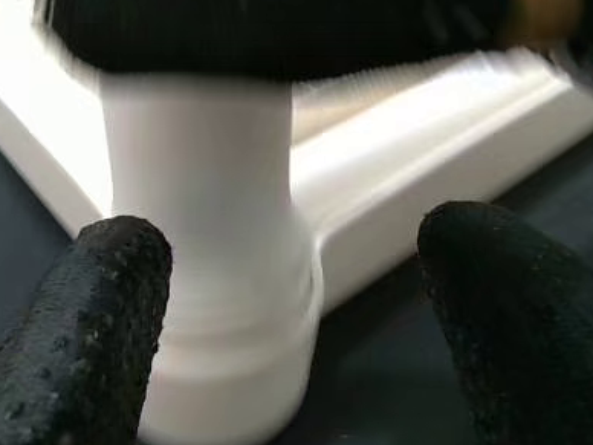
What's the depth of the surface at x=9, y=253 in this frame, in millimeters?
I'd estimate 203 millimeters.
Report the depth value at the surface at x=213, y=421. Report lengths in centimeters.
That's 14.9 centimeters.
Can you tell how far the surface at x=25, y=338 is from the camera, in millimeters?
Roughly 65 millimeters from the viewpoint.
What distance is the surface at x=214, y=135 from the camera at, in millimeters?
The surface at x=214, y=135 sits about 116 millimeters away.
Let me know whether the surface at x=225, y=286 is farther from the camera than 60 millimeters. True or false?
true
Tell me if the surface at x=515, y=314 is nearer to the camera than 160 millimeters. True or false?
true
